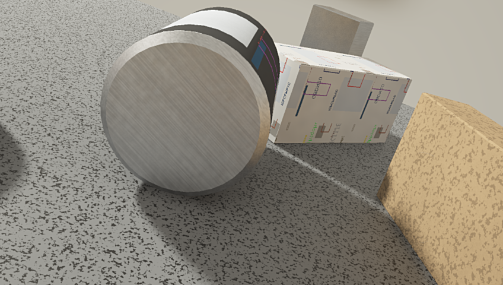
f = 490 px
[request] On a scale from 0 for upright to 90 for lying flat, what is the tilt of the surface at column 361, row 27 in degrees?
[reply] 1
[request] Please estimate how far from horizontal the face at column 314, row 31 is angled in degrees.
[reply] 90
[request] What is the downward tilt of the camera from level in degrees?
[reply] 21
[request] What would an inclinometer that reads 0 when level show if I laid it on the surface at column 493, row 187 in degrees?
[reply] 90
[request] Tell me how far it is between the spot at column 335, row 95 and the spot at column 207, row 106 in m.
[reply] 0.15
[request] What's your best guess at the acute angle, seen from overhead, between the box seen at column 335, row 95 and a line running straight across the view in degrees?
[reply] 35
